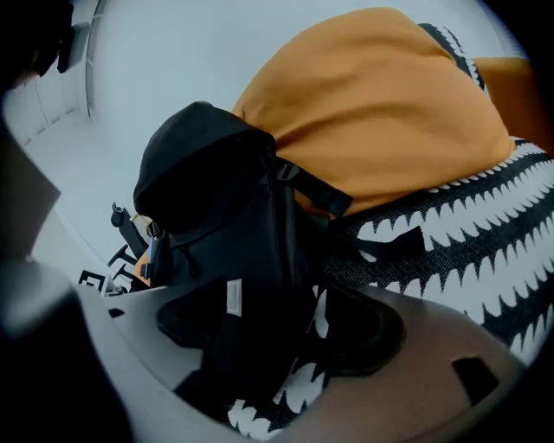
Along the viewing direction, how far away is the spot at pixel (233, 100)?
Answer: 14.4 inches.
